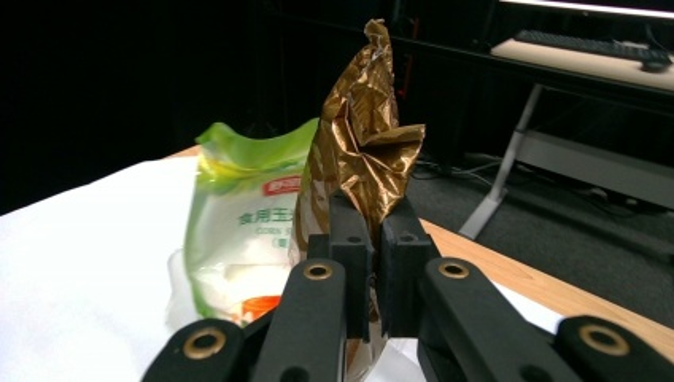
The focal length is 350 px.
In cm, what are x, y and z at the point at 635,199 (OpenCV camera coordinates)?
(148.9, 4.4, 170.9)

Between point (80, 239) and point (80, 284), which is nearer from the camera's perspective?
point (80, 284)

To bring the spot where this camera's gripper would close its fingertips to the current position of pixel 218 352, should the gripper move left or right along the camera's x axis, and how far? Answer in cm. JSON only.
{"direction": "left", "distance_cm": 2.7}

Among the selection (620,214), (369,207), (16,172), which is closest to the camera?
(369,207)

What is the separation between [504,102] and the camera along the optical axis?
1785mm

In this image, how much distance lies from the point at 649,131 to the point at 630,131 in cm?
6.5

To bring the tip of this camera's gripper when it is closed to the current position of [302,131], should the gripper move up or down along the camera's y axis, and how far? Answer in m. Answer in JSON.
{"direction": "up", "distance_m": 0.043}

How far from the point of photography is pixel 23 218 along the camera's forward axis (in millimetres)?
388

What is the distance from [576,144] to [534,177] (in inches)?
19.81

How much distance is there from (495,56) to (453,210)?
81.9 cm

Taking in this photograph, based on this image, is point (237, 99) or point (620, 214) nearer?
point (237, 99)

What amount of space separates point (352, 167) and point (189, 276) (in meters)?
0.19

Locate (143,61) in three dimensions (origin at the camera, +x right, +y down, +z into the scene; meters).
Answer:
(-0.624, -0.420, 1.114)

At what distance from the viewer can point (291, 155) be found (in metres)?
0.22

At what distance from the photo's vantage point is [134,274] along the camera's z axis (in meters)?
0.34

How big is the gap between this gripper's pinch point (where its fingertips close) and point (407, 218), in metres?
0.03

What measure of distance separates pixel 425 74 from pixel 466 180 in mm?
606

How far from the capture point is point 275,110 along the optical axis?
1510 mm

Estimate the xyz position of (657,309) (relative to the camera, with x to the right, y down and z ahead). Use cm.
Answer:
(113.5, 42.0, 121.7)

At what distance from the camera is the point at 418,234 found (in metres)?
0.08

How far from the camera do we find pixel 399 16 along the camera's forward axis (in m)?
1.81

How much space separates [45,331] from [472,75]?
1.68 m

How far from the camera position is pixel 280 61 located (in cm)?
139.6

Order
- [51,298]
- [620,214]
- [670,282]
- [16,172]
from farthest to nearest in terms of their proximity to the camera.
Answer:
[620,214] → [670,282] → [16,172] → [51,298]

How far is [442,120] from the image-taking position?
69.64 inches

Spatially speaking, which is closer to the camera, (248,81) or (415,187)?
(248,81)

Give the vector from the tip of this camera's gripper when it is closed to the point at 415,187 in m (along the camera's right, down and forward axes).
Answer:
(0.394, -0.026, 1.643)
